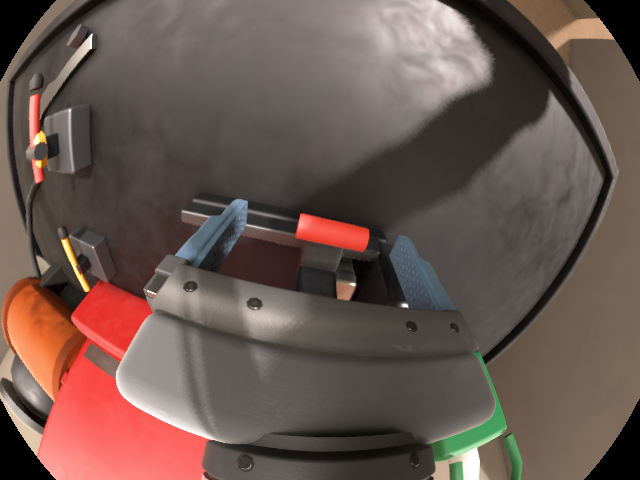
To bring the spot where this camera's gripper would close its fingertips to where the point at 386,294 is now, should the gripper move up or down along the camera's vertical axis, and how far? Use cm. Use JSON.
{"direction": "down", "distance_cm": 5.2}

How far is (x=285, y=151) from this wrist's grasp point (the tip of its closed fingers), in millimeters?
99

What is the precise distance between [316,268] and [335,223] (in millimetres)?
48

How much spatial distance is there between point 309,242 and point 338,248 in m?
0.02

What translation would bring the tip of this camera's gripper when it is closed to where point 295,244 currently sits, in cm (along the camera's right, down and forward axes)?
(-2.5, 1.2, 4.9)

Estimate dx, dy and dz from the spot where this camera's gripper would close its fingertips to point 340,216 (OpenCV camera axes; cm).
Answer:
(2.0, -1.8, 8.2)

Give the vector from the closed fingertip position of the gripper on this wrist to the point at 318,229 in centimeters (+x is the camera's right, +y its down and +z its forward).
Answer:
(-0.3, 0.1, -2.5)

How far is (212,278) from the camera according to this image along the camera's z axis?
6.1cm

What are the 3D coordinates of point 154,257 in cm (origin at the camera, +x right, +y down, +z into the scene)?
(-26.7, 2.8, 27.5)

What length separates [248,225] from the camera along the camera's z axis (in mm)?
192

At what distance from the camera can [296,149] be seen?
19.7 centimetres

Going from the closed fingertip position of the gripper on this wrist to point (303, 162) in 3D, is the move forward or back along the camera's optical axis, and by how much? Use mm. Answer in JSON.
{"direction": "forward", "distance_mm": 52}

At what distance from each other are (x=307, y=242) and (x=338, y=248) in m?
0.02

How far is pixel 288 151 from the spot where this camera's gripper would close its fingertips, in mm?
98

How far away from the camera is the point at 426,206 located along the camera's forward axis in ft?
0.74

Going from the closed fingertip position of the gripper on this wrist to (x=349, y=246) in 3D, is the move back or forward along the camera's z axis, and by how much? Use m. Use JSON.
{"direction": "back", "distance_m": 0.020}

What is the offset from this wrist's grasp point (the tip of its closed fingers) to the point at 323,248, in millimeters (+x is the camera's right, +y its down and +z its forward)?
(0, 14, 3)

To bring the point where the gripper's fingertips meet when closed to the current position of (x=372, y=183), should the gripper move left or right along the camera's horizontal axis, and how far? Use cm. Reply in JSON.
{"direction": "right", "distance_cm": 5.2}

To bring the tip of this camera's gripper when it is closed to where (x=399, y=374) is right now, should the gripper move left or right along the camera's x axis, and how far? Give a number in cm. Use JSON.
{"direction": "right", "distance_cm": 1.9}

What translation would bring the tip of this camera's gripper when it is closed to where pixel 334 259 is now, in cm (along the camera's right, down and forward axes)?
(0.8, 2.2, 0.8)
